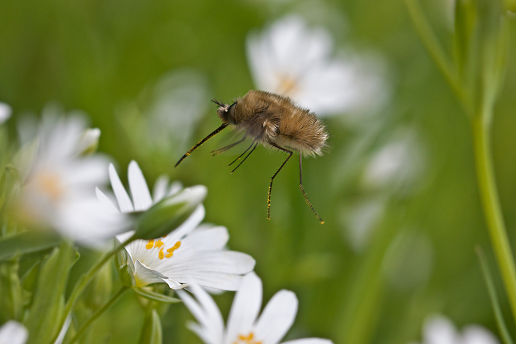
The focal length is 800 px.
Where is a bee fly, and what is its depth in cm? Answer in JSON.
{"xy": [271, 130], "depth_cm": 9.4}
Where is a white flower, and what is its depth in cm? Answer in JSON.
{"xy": [180, 243], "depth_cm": 7.6}
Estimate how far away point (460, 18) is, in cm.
9.5
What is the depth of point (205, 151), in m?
0.133
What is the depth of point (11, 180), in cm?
7.2
